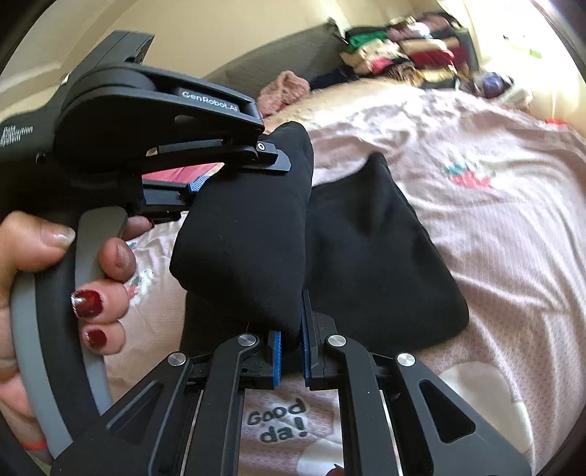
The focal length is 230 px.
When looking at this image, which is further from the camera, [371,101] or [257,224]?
[371,101]

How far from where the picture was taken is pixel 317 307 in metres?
0.15

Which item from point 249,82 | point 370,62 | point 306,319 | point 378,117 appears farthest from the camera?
point 249,82

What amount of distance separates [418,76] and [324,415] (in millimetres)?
1672

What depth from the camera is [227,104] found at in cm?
7.5

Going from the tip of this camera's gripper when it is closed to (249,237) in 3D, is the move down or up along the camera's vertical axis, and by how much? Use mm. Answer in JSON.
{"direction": "up", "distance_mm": 38}

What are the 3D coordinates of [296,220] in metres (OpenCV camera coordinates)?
(0.003, -0.011, 0.119)

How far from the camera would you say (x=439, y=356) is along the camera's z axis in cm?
10.3

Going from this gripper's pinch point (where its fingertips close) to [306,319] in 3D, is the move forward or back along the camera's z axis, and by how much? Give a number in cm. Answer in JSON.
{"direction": "back", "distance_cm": 3.5}

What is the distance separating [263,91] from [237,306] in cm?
181.8

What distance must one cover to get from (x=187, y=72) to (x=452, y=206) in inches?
95.36

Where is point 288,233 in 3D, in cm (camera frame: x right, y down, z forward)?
(-0.1, -0.3, 11.0)

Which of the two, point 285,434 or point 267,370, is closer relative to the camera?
point 267,370

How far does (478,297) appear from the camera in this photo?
0.11m

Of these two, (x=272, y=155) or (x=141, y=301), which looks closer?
(x=272, y=155)

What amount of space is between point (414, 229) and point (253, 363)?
16.2 centimetres

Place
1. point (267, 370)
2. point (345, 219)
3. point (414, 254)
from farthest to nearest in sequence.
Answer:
point (345, 219), point (414, 254), point (267, 370)

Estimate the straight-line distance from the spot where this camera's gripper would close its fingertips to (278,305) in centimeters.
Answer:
4.0

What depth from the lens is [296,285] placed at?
3.95 inches

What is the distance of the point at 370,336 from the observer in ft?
0.43

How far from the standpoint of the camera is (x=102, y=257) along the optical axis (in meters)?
0.06

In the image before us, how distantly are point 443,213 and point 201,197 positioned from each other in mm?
205

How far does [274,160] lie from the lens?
0.432 feet

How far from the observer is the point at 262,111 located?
131.4cm

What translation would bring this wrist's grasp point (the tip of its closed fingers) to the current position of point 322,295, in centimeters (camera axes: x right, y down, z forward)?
(2.2, 0.3, 2.8)

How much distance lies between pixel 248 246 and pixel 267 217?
0.067ft

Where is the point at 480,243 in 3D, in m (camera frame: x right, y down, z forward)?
(0.152, 0.002, 0.133)
